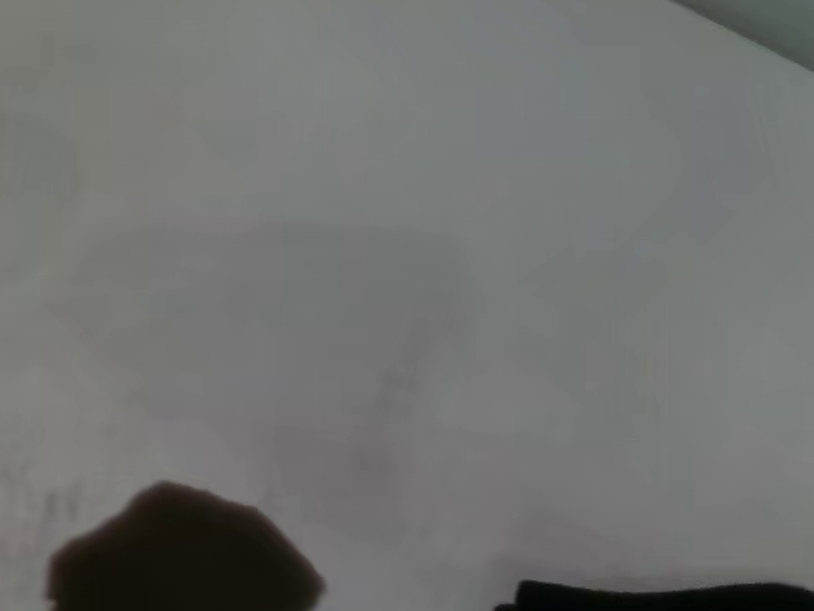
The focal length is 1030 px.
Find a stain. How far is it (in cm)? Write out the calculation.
Pixel: (176, 587)
Edge pixels: (46, 583), (323, 583)
Apparent size = 323 - 46 = 277 px
Real size ≈ 7.9 cm
Distance = focal length * real size / apparent size = 1030 * 7.9 / 277 = 29.4 cm
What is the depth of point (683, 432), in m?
0.356
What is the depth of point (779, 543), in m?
0.344
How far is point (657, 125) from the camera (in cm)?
42.5
